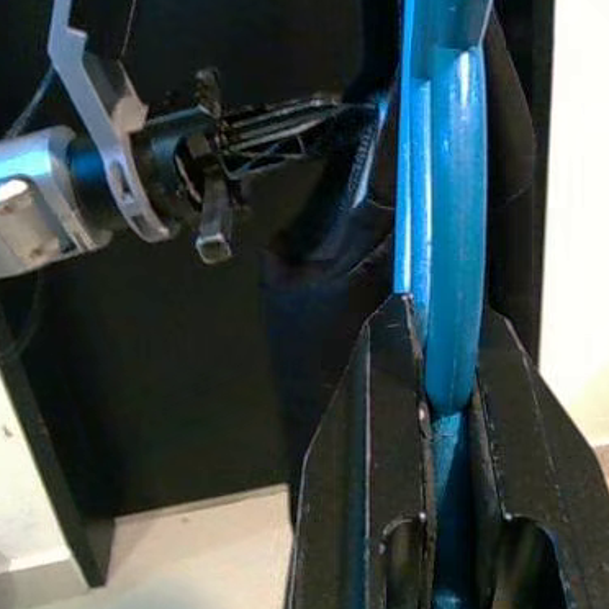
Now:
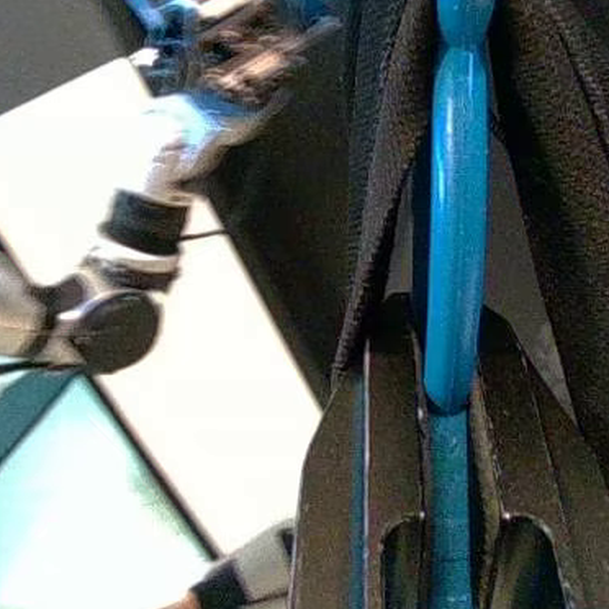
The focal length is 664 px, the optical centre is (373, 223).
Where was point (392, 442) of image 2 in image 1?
on the gripper
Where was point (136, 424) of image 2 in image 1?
out of view
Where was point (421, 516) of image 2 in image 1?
on the gripper
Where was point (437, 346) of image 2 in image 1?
on the gripper
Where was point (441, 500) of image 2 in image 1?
on the gripper
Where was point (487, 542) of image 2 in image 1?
on the gripper
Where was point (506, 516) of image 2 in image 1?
on the gripper
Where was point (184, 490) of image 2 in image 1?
out of view
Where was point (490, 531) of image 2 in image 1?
on the gripper
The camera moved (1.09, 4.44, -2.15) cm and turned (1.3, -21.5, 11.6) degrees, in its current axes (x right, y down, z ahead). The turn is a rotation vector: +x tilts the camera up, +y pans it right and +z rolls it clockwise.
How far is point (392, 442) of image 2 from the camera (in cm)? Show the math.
Match in image 1: it moves with the camera, so can't triangulate
Depth ≈ 7.0 cm
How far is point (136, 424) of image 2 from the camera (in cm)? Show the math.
Match in image 1: out of view, so can't triangulate
Depth ≈ 106.4 cm
